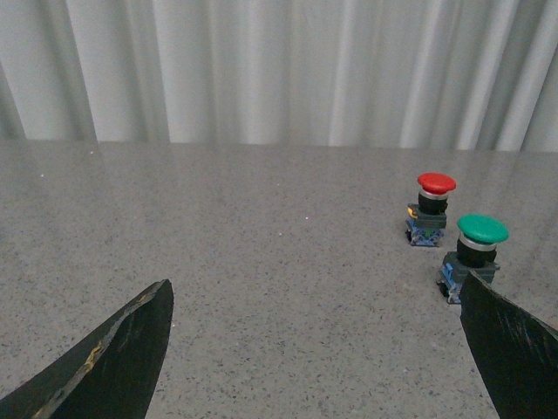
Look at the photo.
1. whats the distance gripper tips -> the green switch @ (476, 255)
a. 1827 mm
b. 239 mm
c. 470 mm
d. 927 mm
b
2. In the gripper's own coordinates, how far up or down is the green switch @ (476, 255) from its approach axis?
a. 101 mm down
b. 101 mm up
a
